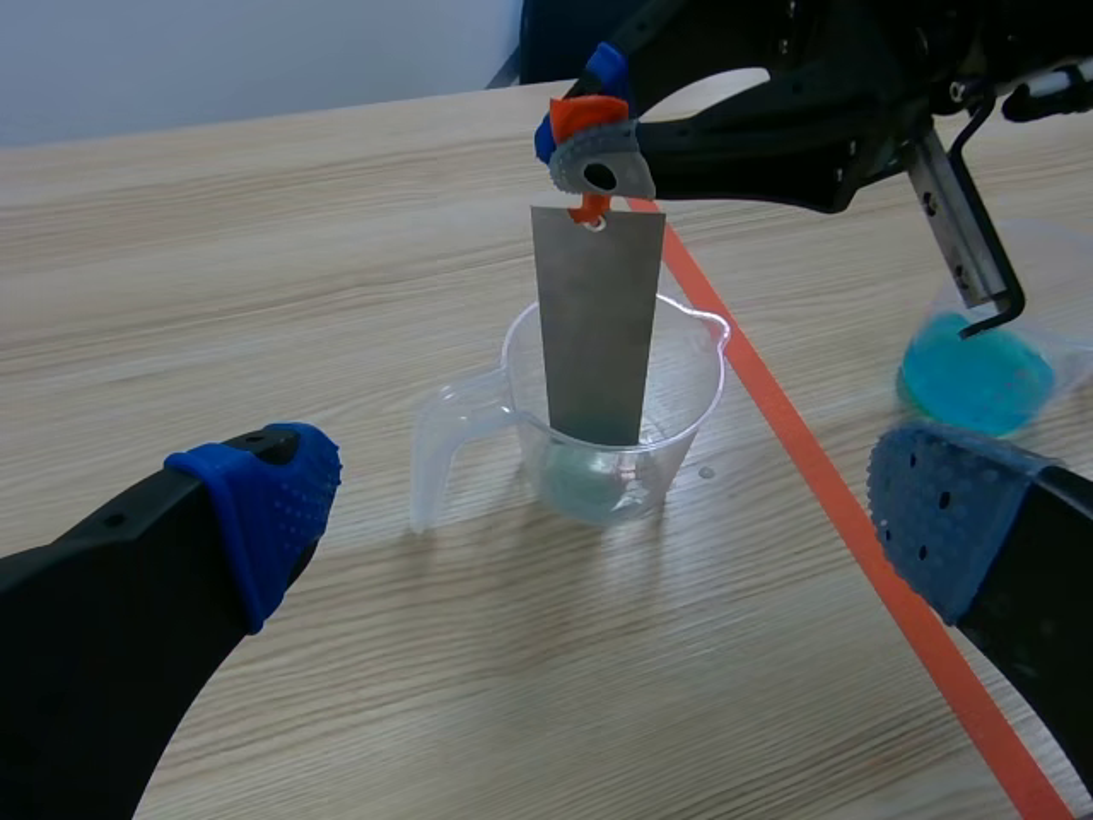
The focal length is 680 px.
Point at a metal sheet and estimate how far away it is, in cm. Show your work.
Position in the image: (598, 277)
Edges: (542, 324), (651, 330)
Span in pixels = √((651 - 542)² + (330 - 324)²) = 109 px
True span ≈ 3.9 cm
Distance = focal length · true span / span in pixels = 680 · 3.9 / 109 = 24.3 cm
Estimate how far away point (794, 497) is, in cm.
34.6
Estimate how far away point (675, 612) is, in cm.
30.8
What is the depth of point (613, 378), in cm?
26.0
